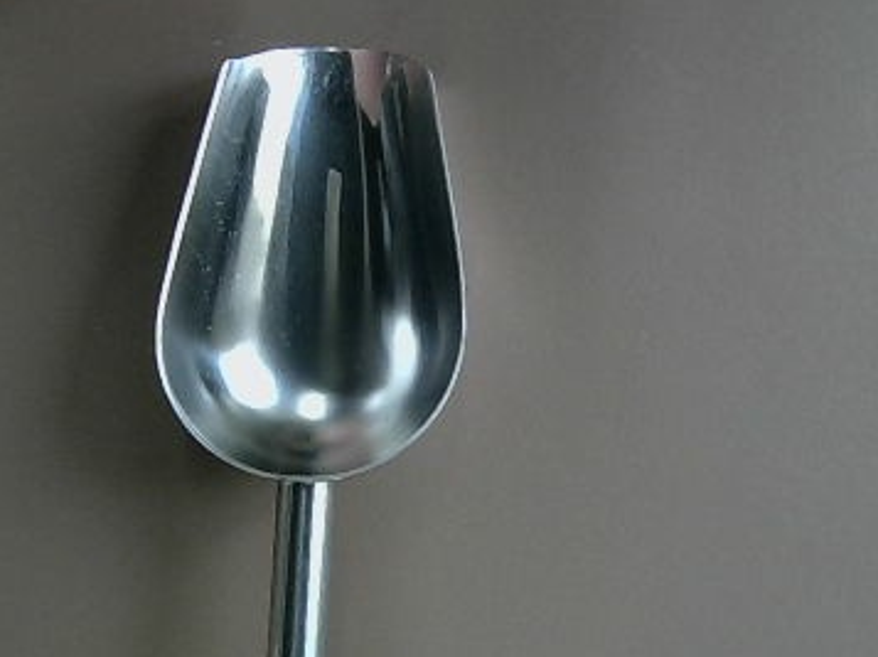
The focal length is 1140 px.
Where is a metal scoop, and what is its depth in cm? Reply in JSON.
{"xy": [313, 284], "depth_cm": 37.8}
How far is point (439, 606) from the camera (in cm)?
39.9
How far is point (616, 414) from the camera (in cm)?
39.1
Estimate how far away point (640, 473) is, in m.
0.392
